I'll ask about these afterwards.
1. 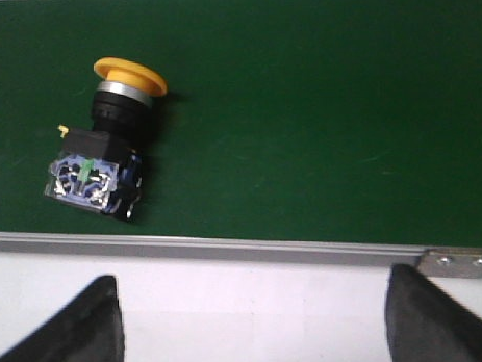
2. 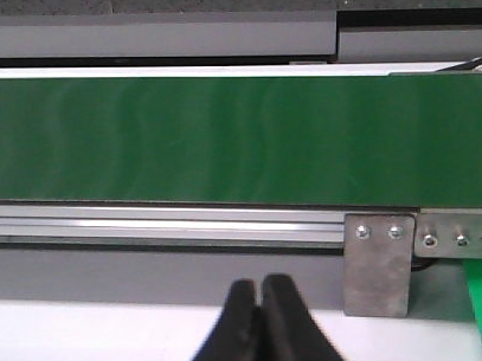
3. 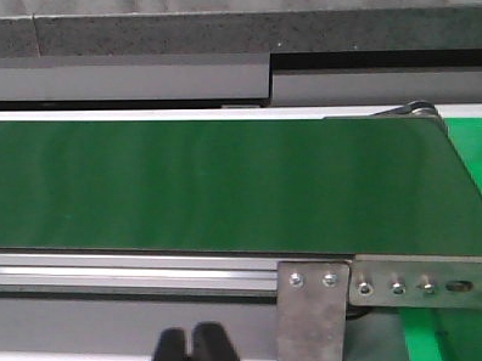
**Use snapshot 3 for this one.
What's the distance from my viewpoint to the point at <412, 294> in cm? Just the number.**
28.4

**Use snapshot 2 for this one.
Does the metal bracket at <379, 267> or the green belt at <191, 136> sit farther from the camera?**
green belt

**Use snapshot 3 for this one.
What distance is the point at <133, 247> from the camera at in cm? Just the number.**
29.2

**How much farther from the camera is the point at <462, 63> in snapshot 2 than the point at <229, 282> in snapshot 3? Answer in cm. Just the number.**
26.8

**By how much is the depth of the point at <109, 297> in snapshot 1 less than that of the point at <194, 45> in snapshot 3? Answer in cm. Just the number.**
46.7

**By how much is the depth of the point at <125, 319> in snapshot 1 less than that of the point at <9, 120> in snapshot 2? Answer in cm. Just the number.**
6.3

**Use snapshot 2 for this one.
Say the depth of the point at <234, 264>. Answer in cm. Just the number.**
36.4

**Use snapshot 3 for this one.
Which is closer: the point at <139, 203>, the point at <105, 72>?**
point at <139, 203>

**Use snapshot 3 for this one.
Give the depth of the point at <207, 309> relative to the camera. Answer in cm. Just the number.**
36.1

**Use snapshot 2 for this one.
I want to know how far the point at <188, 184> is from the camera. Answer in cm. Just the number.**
31.0

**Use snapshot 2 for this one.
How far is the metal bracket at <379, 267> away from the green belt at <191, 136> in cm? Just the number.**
13.6

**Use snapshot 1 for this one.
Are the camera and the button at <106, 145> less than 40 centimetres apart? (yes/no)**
yes

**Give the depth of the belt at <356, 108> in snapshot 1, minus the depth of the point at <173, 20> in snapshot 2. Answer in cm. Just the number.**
-33.8

